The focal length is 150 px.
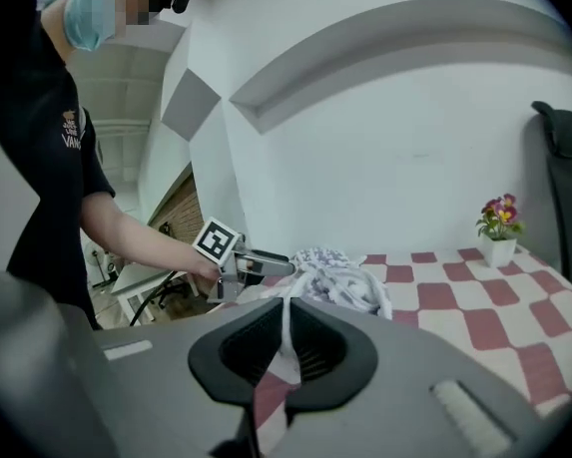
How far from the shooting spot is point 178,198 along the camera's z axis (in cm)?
157.3

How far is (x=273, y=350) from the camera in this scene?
9.1 centimetres

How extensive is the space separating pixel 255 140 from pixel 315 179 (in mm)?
341

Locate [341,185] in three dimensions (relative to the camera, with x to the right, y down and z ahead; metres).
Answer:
(0.198, -0.155, 0.503)

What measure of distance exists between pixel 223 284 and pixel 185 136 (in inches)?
36.22

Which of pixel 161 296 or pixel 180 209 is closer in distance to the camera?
pixel 180 209

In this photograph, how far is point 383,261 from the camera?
0.38m

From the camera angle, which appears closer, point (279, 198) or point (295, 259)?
point (295, 259)

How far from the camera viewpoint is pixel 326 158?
50.8 centimetres

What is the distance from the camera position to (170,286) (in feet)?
7.13

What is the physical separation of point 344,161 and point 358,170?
5.8 cm

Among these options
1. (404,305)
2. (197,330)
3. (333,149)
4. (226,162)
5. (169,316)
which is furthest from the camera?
(169,316)

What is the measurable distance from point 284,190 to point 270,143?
23.1cm

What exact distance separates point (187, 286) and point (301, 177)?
107.08 inches

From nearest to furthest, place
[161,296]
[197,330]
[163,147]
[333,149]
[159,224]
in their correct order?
[197,330] → [333,149] → [163,147] → [161,296] → [159,224]

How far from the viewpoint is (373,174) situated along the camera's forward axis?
43.3 cm

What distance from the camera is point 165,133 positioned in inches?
46.75

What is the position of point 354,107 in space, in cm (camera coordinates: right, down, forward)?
(23.4, -41.1, 39.8)

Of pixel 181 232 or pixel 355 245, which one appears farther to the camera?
pixel 181 232

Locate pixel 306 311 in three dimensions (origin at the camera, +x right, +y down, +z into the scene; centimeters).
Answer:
(1.3, 5.1, 8.5)

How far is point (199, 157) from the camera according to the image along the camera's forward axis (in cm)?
69.0

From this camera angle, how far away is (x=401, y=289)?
25.4 centimetres

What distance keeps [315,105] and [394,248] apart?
23.43 inches
